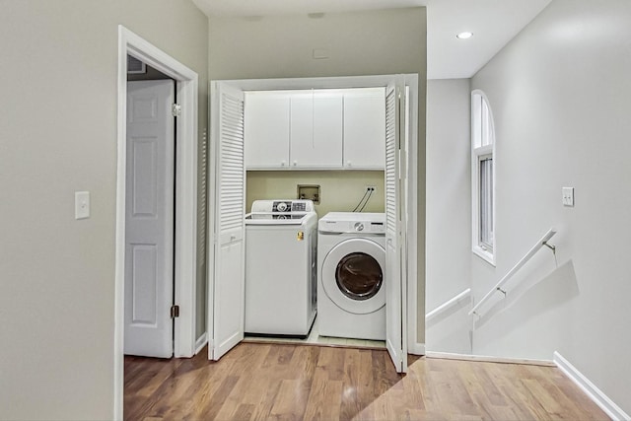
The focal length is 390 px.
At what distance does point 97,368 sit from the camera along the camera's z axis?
180 cm

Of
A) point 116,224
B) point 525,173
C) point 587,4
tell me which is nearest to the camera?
point 116,224

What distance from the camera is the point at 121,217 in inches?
76.5

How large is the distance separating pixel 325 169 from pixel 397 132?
4.29 ft

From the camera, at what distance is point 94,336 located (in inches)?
69.9

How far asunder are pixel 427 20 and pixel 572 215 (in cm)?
179

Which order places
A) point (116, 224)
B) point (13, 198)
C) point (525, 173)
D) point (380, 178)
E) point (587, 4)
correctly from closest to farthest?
point (13, 198) → point (116, 224) → point (587, 4) → point (525, 173) → point (380, 178)

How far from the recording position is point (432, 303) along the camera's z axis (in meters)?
4.70

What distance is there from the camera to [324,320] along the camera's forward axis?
3182 millimetres

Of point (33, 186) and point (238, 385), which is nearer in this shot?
point (33, 186)

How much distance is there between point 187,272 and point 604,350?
102 inches

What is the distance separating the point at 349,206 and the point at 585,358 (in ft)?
7.51

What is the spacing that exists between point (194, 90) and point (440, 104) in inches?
122

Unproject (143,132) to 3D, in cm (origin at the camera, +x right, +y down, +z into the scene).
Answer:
(-120, -54, 270)

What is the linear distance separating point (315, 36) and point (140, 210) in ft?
5.94

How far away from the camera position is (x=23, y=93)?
140cm

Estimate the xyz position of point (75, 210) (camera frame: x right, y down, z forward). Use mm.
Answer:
(-1021, 0, 1648)

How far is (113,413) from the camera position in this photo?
1909mm

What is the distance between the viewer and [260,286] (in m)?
3.16

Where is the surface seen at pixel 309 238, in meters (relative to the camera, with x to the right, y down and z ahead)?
(-0.05, 0.23, 3.30)

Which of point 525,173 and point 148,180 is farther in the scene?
point 525,173

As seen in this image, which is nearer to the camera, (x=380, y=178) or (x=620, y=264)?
(x=620, y=264)

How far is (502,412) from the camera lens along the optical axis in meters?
2.09
